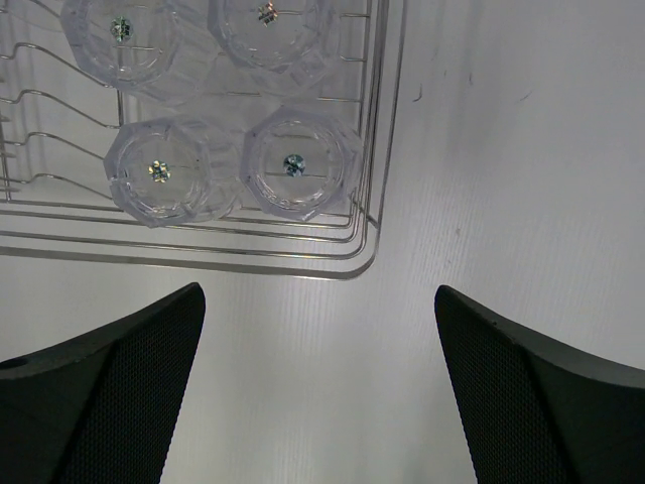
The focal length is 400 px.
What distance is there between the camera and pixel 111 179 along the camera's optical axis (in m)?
0.239

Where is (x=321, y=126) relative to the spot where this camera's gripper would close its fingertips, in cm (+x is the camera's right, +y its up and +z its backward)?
(0.2, 8.4, -7.5)

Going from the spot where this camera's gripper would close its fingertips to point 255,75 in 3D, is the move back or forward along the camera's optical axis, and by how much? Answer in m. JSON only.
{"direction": "forward", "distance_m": 0.081}

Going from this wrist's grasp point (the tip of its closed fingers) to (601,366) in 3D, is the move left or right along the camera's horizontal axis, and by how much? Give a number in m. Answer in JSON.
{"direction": "right", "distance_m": 0.056}

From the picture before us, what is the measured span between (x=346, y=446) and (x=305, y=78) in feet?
1.190

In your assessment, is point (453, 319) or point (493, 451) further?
point (453, 319)

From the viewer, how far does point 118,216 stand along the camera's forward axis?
1.196 feet

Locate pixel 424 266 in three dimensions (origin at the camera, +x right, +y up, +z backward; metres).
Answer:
(0.091, -0.022, -0.355)

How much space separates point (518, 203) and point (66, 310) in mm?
443

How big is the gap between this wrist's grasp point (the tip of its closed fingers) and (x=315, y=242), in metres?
0.208

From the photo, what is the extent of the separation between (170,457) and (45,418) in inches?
17.49

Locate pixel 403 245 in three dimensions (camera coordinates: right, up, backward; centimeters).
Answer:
(7.1, -0.3, -35.2)

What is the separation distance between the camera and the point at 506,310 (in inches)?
14.20

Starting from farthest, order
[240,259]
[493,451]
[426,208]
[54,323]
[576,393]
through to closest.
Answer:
[54,323], [240,259], [426,208], [493,451], [576,393]

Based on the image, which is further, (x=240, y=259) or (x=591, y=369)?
(x=240, y=259)

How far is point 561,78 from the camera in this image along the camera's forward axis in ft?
1.010

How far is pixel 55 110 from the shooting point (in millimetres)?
343

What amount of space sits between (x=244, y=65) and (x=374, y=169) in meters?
0.149

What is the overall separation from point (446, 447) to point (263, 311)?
237 mm

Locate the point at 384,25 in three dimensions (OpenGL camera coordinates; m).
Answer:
(0.047, 0.169, -0.307)

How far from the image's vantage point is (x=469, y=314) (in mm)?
113

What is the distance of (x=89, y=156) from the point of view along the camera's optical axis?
13.83 inches

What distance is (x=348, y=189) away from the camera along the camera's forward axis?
0.236m

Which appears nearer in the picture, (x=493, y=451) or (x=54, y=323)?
(x=493, y=451)

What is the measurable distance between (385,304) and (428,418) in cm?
13.4

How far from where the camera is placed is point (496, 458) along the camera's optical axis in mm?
95

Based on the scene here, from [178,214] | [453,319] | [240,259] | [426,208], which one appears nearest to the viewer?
[453,319]
